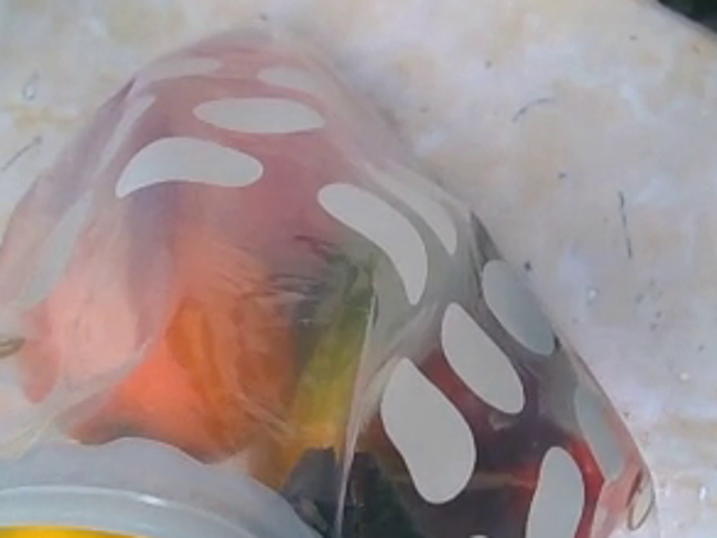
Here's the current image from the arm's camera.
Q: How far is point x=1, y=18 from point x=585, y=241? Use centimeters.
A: Around 23.4 centimeters.
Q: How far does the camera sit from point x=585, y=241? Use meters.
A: The camera is 0.358 meters from point x=585, y=241.
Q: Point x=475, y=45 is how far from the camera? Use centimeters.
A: Close to 36.2 centimeters.
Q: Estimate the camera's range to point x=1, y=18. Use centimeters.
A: Depth: 36.7 centimeters.
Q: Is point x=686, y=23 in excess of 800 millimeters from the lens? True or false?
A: false
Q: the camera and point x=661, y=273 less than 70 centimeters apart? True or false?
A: true
